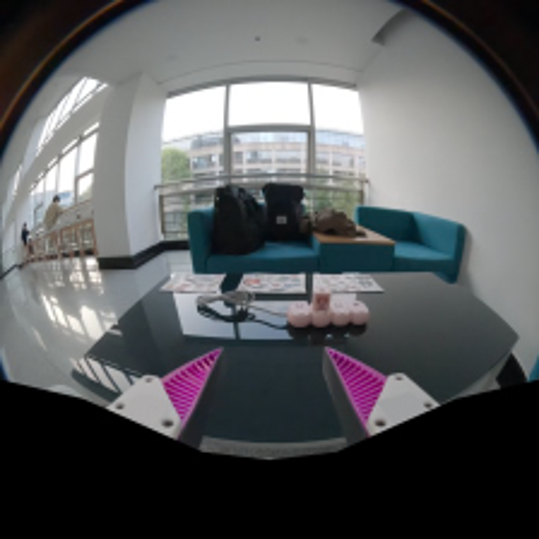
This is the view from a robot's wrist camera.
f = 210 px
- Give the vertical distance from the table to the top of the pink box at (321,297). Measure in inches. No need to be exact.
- 3 inches
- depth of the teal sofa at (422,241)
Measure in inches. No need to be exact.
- 58 inches
